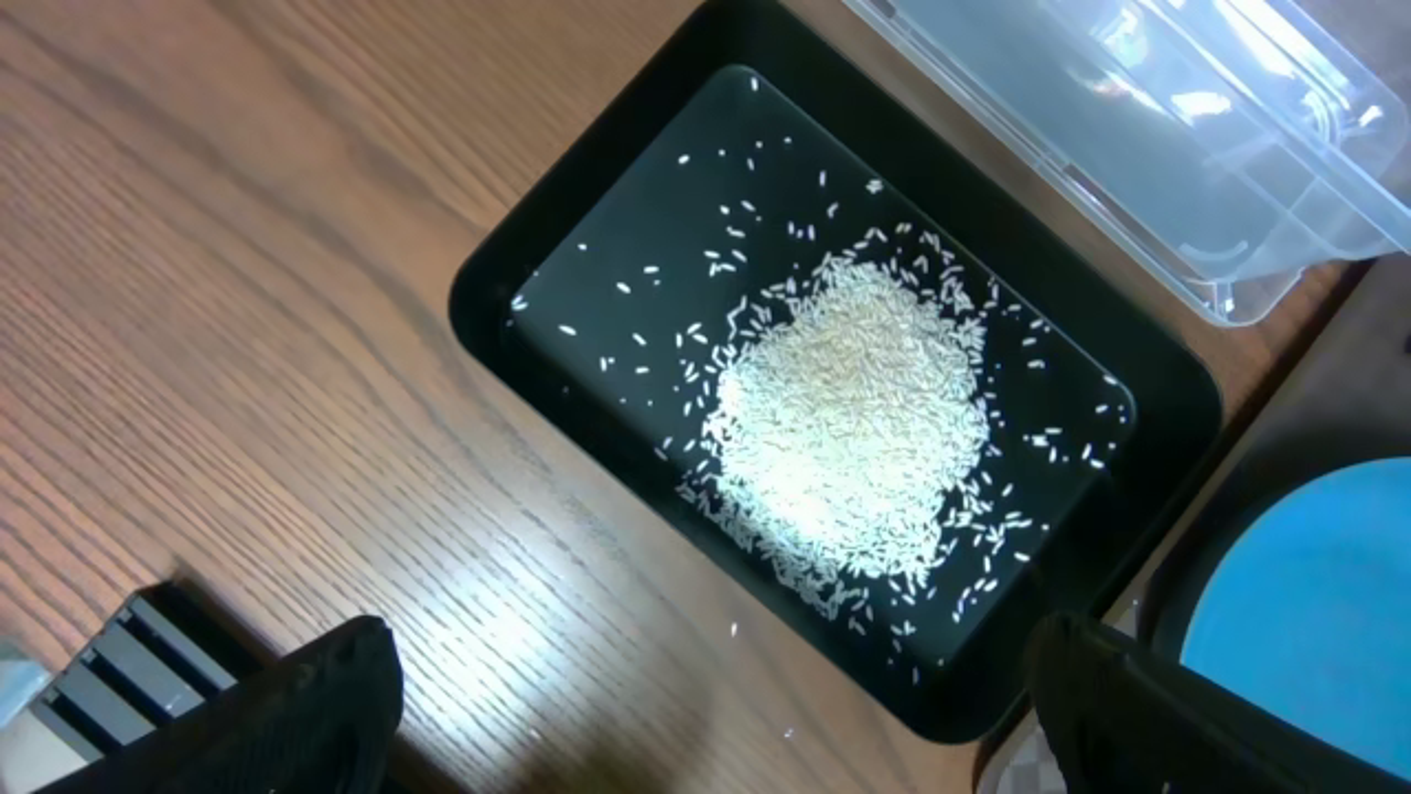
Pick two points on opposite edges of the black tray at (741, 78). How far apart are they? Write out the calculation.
Actual span ≈ 19.6 cm
Opposite edges: (695, 541), (996, 189)
Apparent span = √((996 − 695)² + (541 − 189)²) = 463 px
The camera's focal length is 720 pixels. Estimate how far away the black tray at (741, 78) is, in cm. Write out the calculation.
Distance = focal length × actual span ÷ apparent span = 720 × 19.6 ÷ 463 = 30.5 cm
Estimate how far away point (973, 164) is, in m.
0.30
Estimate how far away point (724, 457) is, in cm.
30.9
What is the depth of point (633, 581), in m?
0.31
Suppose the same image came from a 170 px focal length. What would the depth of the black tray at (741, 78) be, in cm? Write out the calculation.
Distance = focal length × actual span ÷ apparent span = 170 × 19.6 ÷ 463 = 7.2 cm
